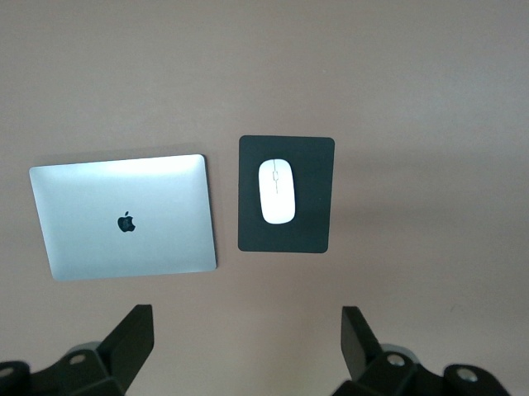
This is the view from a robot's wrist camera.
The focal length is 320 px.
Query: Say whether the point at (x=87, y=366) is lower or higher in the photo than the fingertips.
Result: The point at (x=87, y=366) is lower in the photo.
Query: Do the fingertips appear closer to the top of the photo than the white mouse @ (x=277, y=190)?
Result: No.
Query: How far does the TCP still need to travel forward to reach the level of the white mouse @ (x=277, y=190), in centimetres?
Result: About 38.0 cm along the axis.
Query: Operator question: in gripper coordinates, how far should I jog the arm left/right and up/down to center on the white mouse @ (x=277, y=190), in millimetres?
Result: To center the white mouse @ (x=277, y=190) on the tool axis, the gripper moves 27 mm to the right and 47 mm up.
